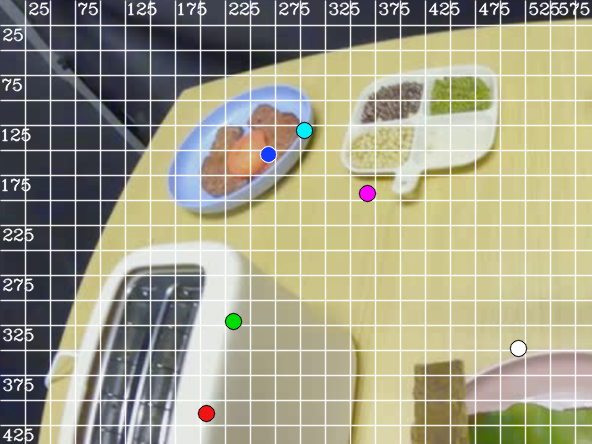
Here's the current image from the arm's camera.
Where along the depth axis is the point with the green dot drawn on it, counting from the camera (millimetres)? 235
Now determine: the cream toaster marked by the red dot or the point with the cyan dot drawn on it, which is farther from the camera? point with the cyan dot drawn on it
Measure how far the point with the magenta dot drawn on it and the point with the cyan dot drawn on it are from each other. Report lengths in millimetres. 118
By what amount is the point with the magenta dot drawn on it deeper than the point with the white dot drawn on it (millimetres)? 162
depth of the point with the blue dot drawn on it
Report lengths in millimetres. 537
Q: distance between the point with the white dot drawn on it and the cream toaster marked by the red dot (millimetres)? 223
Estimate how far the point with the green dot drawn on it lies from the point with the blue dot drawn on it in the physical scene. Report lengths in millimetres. 334
